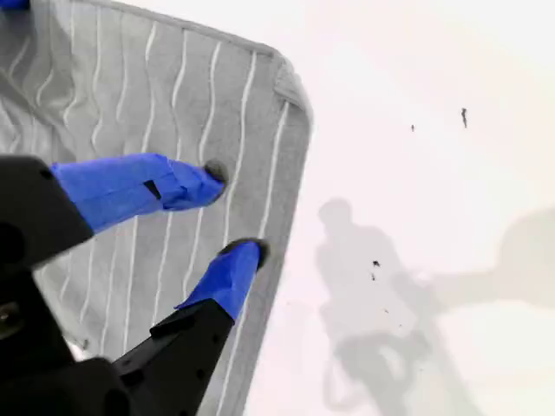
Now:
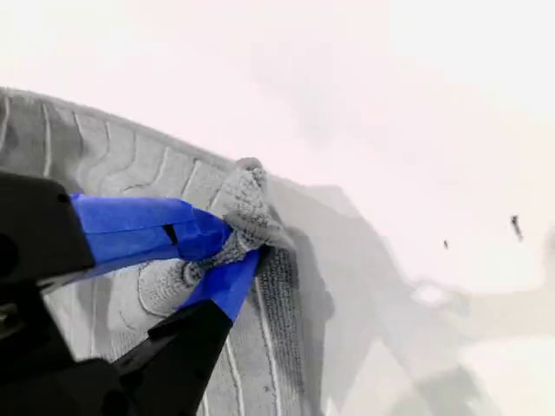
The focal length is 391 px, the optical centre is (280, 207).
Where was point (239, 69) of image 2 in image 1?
out of view
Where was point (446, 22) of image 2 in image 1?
out of view
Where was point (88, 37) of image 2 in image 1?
out of view
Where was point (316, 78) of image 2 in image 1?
out of view
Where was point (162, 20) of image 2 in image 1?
out of view
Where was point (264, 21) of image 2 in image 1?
out of view
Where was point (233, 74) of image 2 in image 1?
out of view
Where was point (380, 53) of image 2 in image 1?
out of view
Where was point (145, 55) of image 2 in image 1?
out of view
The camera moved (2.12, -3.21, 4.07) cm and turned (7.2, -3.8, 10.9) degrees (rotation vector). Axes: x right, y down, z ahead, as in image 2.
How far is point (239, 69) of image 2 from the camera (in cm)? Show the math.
In image 1: out of view, so can't triangulate
Estimated depth ≈ 17.4 cm
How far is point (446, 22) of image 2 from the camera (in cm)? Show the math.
In image 1: out of view, so can't triangulate
Estimated depth ≈ 13.3 cm
